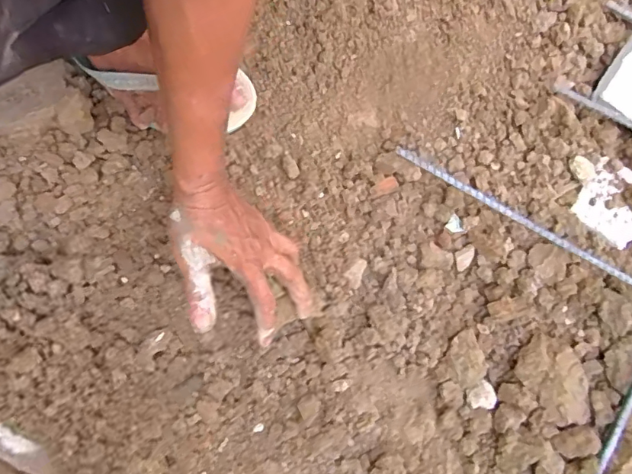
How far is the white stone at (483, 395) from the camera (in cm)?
61.5
